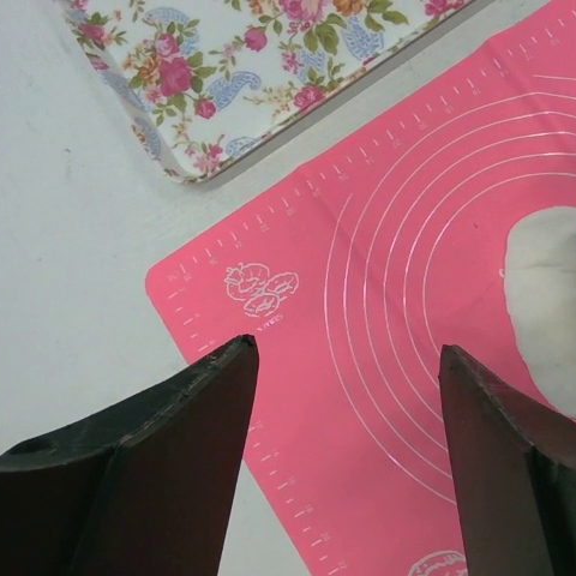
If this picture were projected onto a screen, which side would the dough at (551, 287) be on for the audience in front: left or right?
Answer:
right
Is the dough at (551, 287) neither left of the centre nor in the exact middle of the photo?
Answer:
yes
